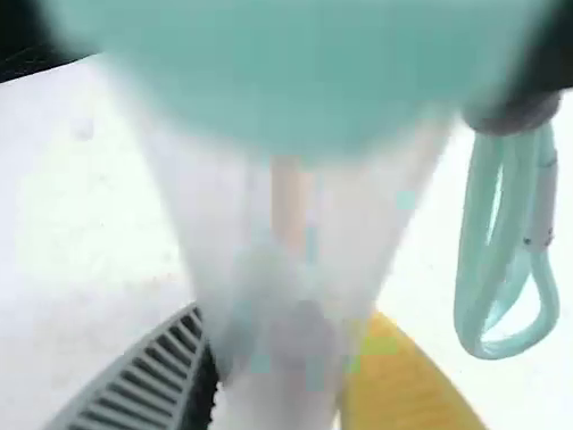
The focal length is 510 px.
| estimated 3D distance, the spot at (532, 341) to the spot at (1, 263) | 314 mm |
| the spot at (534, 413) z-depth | 235 mm |
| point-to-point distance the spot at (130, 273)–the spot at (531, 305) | 227 mm |
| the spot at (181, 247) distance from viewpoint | 325 mm |
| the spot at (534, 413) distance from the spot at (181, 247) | 210 mm |
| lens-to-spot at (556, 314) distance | 270 mm |
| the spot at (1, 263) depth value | 328 mm |
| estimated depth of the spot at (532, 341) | 260 mm |
